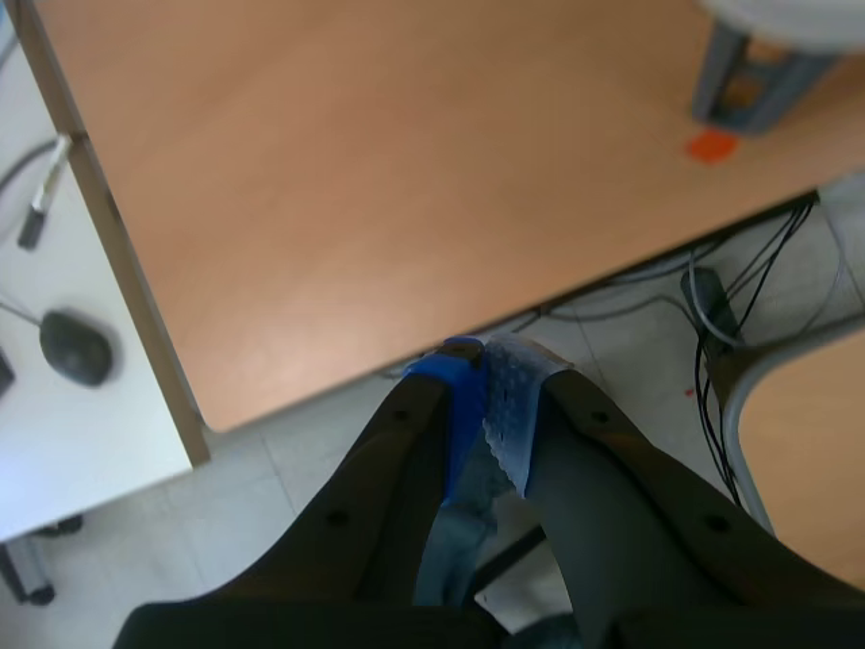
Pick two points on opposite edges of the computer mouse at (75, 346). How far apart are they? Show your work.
Physical span ≈ 5.6 cm
Edges: (61, 373), (88, 325)
Span in the image = √((88 − 61)² + (373 − 325)²) = 55 px
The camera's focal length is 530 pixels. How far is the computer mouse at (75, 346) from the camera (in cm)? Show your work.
Depth = focal length × physical span / span in the image = 530 × 5.6 / 55 = 54.0 cm
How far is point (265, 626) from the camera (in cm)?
4.4
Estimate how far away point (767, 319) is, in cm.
98.5
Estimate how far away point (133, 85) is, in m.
0.486
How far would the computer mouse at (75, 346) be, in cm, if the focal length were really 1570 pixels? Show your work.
Depth = focal length × physical span / span in the image = 1570 × 5.6 / 55 = 159.9 cm
